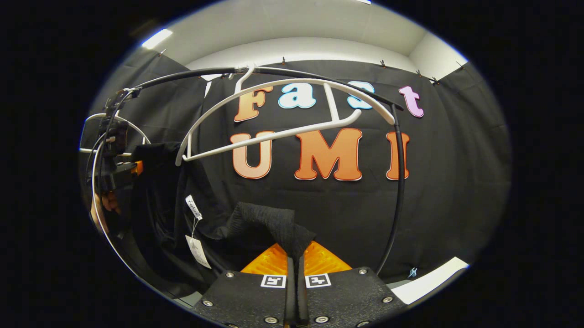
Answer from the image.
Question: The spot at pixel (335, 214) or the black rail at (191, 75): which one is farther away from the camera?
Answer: The spot at pixel (335, 214)

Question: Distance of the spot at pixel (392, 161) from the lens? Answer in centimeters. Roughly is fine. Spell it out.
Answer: Sixty-nine centimetres

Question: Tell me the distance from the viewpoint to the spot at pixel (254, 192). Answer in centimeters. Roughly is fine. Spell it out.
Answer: Eighty-three centimetres

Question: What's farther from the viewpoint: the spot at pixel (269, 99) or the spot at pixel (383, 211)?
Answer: The spot at pixel (269, 99)

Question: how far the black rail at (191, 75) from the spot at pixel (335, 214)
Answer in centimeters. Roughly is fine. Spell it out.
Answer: Eighty-six centimetres

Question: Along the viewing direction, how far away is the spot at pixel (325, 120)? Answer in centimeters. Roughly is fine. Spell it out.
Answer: Eighty centimetres

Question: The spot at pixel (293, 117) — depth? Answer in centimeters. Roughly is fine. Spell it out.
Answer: Eighty-five centimetres

